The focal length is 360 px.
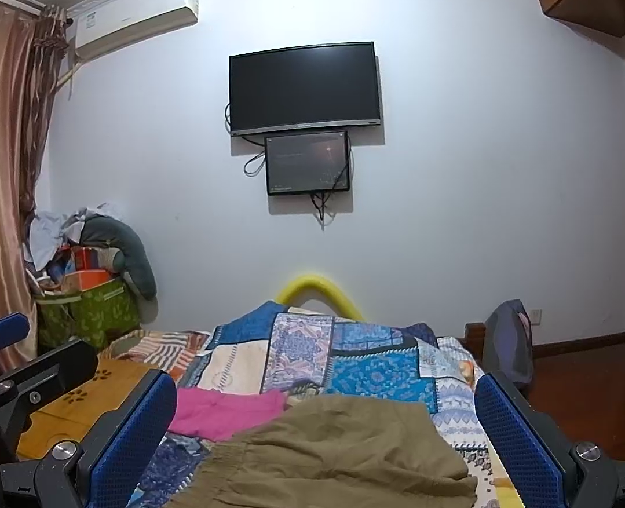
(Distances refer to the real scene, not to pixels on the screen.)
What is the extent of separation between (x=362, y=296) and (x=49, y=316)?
1.654 metres

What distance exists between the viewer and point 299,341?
0.939 m

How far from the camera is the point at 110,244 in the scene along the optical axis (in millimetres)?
1688

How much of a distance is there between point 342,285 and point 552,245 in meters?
1.194

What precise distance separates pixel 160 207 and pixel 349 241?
1031mm

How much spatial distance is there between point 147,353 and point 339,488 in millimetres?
967

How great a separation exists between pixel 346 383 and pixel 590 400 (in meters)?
1.425

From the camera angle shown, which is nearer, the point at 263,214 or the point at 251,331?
the point at 251,331

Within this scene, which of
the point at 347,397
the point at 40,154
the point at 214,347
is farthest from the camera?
the point at 40,154

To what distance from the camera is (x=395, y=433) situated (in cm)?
50.1

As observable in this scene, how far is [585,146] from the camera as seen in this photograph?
152.8cm

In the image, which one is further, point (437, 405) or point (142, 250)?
point (142, 250)

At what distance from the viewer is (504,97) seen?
1.551 m

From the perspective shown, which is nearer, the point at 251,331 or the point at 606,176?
the point at 251,331

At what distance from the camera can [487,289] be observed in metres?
1.715

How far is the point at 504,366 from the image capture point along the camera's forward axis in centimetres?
142.3

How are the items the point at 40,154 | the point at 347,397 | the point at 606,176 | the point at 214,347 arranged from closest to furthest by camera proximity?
the point at 347,397
the point at 214,347
the point at 606,176
the point at 40,154

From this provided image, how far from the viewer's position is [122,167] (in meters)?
1.811

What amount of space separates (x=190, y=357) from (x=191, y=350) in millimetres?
38

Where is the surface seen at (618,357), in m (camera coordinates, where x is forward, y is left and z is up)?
(1.508, -1.867, -0.595)

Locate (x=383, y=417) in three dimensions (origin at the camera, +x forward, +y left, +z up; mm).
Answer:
(564, -122, -283)

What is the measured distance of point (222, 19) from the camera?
5.370 ft

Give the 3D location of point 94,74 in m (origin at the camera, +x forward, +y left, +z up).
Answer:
(1.755, 1.390, 1.163)
